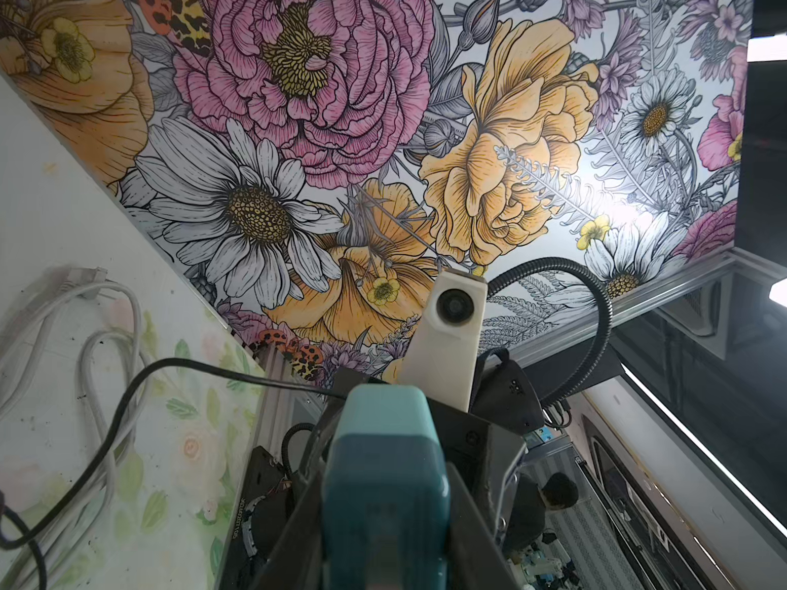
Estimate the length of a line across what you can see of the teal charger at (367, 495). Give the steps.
Physical size ≈ 2.6 cm
Opposite edges: (322, 495), (449, 495)
Size in pixels = 449 − 322 = 127 px
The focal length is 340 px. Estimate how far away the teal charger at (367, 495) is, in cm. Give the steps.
Depth = focal length × physical size / size in pixels = 340 × 2.6 / 127 = 7.0 cm
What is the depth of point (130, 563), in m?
0.294
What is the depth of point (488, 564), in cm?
6.3
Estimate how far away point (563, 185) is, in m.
0.597
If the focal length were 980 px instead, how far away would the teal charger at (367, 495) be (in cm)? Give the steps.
Depth = focal length × physical size / size in pixels = 980 × 2.6 / 127 = 20.1 cm
